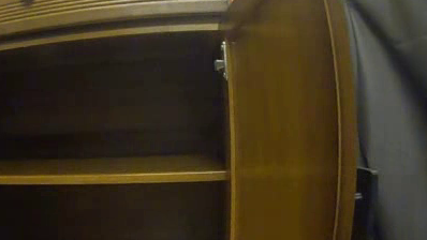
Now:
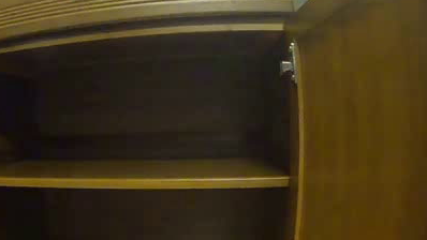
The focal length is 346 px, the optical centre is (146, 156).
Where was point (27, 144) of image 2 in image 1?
out of view
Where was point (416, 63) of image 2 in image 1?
[308, 59]
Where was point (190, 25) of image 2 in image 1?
[127, 29]
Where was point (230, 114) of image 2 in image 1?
[181, 112]
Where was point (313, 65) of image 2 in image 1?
[240, 64]
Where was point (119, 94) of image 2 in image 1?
[74, 95]
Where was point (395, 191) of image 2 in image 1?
[297, 182]
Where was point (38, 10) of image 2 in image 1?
out of view
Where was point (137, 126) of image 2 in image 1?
[92, 126]
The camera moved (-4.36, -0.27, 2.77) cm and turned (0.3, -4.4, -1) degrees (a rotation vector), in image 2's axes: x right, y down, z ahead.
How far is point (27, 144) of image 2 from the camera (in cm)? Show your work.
In image 1: out of view, so can't triangulate
Depth ≈ 77.1 cm
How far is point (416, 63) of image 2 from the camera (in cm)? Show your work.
In image 1: (308, 59)
Lens distortion: too large to triangulate
Depth ≈ 14.7 cm
